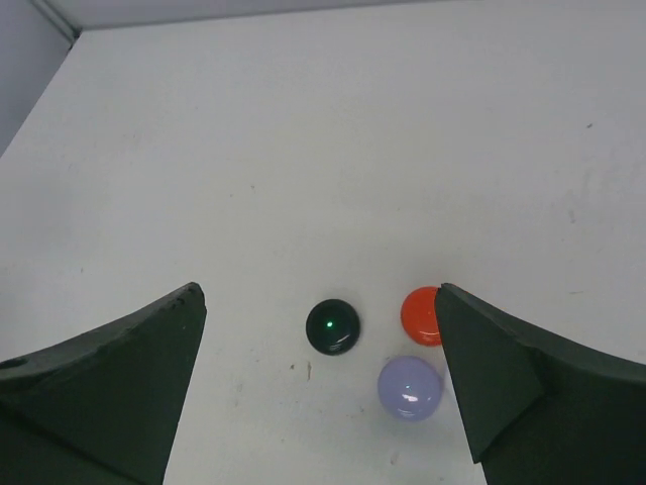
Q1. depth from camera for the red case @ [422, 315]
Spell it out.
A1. Thirty-two centimetres.

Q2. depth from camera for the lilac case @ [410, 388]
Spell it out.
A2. Thirty centimetres.

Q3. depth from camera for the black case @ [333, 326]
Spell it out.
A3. Thirty-three centimetres.

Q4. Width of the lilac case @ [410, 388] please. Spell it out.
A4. Five centimetres.

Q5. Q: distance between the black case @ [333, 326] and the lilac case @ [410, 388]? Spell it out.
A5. Eight centimetres.

